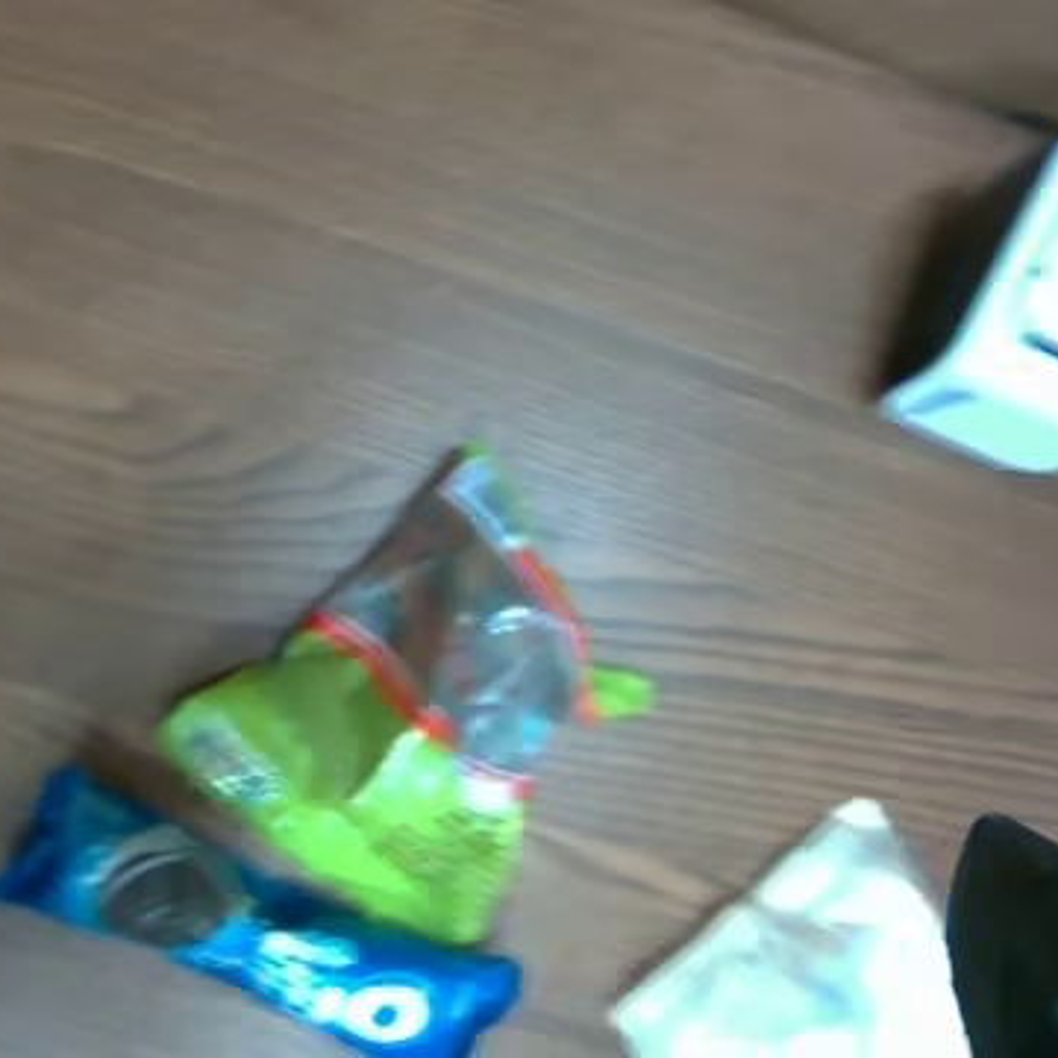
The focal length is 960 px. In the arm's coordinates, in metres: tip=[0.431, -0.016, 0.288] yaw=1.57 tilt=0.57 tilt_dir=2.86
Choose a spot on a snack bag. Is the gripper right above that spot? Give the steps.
Snack bag: at (365, 739)
Where the gripper would land: (307, 683)
Gap right in the picture ≈ 0.021 m
Gap up in the picture ≈ -0.020 m
Picture right, in the arm's axes = (cos(yaw), sin(yaw)) = (cos(1.57), sin(1.57)) = (0.001, 1.000)
Picture up, in the arm's axes = (-sin(yaw), cos(yaw)) = (-1.000, 0.001)
Move = gap right × picture right + gap up × picture up = 0.021 × (0.001, 1.000) + (-0.020) × (-1.000, 0.001) = (0.020, 0.021) m
Goal = tip + move = (0.431, -0.016) + (0.020, 0.021) = (0.451, 0.005) m
Length of the move = √(0.020² + 0.021²) = 0.029 m
Lined up (within 0.02 m)? 0.029 ≥ 0.02, so no
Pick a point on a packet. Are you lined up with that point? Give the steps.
Packet: at (113, 868)
Where the gripper would land: (307, 683)
Gap right in the picture ≈ -0.067 m
Gap up in the picture ≈ -0.064 m
Picture right, in the arm's axes = (cos(yaw), sin(yaw)) = (cos(1.57), sin(1.57)) = (0.001, 1.000)
Picture up, in the arm's axes = (-sin(yaw), cos(yaw)) = (-1.000, 0.001)
Move = gap right × picture right + gap up × picture up = -0.067 × (0.001, 1.000) + (-0.064) × (-1.000, 0.001) = (0.064, -0.067) m
Goal = tip + move = (0.431, -0.016) + (0.064, -0.067) = (0.495, -0.083) m
Length of the move = √(0.064² + (-0.067)²) = 0.093 m
Lined up (within 0.02 m)? 0.093 ≥ 0.02, so no
